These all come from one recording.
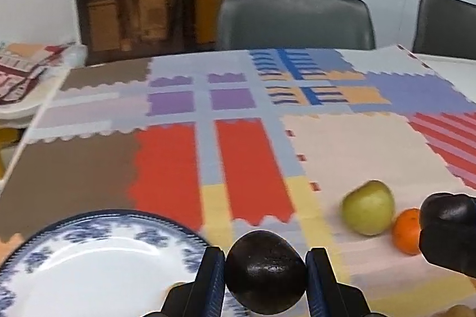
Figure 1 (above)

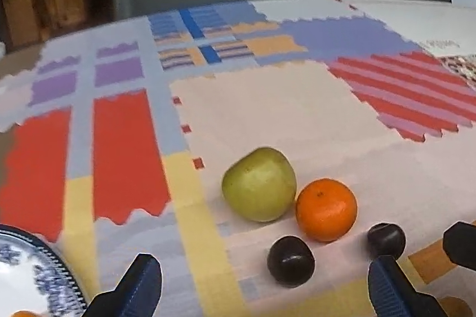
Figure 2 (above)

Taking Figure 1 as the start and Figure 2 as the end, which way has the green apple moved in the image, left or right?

left

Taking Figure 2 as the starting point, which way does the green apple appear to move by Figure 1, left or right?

right

